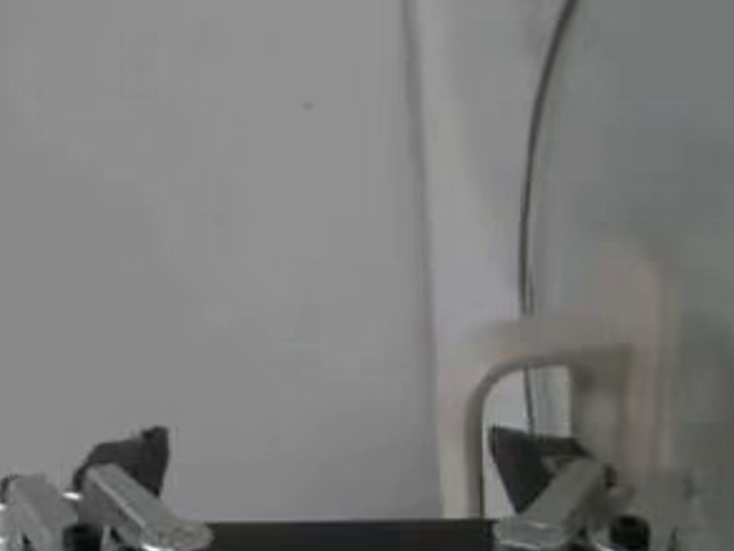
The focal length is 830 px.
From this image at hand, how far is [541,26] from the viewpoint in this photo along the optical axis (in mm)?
299

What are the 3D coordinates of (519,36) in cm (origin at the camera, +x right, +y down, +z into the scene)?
(5.8, -9.3, 32.5)

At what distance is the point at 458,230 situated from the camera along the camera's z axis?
0.464 meters

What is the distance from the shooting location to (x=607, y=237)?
0.873 ft

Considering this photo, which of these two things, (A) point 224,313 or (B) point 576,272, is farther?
(A) point 224,313

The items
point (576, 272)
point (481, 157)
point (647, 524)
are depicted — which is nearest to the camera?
point (647, 524)

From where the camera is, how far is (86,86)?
0.502m

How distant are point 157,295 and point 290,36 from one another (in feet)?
0.630

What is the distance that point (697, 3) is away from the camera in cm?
19.6

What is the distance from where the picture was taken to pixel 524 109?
12.96 inches

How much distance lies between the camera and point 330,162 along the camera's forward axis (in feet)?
1.764

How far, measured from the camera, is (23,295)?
21.14 inches

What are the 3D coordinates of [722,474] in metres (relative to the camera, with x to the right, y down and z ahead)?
(0.087, 0.049, 0.214)

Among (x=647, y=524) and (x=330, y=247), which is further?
(x=330, y=247)

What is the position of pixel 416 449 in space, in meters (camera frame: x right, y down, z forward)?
(0.034, 0.125, 0.610)

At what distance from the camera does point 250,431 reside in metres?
0.590

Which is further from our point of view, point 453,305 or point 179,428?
point 179,428

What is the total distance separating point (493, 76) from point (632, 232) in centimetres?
14.3

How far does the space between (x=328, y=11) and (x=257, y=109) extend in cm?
7.5

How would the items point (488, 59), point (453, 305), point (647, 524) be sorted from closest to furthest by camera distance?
point (647, 524) < point (488, 59) < point (453, 305)

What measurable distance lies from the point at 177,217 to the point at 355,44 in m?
0.160

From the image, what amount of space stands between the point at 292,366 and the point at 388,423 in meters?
0.083

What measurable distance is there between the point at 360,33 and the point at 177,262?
19.1 centimetres
